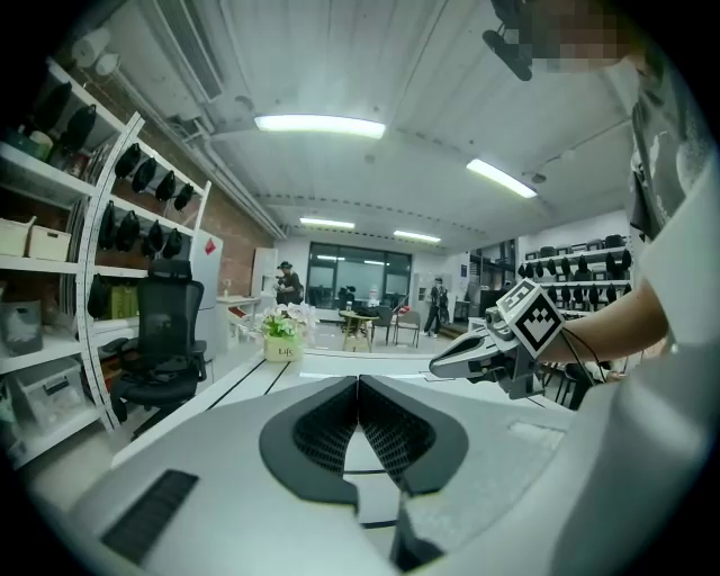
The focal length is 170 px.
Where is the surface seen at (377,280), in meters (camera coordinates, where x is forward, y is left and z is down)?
(4.637, -0.491, -0.203)

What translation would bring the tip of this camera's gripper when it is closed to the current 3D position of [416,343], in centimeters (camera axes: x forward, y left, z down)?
(340.7, -124.3, 116.5)

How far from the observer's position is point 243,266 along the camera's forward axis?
11.156ft

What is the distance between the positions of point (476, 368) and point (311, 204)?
3.880 metres

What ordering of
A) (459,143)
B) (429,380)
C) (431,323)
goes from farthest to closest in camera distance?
(431,323)
(459,143)
(429,380)

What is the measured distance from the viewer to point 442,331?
4.466 m

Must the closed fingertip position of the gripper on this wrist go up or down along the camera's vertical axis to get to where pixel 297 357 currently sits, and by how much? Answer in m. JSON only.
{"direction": "down", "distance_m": 0.167}

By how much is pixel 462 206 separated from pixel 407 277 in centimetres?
234.7

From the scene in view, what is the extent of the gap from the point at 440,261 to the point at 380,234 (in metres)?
1.987

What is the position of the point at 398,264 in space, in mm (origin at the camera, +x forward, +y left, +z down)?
(4691, -1105, -653)

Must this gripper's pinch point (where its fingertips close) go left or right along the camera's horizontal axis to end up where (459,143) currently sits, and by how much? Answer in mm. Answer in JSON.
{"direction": "right", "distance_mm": 1199}

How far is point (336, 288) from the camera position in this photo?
14.934ft

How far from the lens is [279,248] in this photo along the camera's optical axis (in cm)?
434.7

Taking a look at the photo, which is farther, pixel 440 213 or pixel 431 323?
pixel 431 323

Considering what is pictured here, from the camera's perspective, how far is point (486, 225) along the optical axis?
353.4 centimetres

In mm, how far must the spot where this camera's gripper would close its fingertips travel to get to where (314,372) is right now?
401

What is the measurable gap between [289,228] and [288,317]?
453.6cm

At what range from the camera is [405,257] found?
4.707 meters

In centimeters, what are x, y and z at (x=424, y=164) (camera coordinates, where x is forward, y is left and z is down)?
(205.4, -94.0, -178.3)

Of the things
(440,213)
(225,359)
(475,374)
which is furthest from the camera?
(440,213)

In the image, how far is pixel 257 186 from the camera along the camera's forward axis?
2.752m

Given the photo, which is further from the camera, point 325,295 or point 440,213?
point 325,295

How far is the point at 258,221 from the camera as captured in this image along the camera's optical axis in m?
3.592

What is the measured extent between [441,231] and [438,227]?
7.22 inches

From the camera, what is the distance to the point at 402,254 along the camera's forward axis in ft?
15.391

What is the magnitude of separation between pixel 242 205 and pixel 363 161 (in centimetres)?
245.8
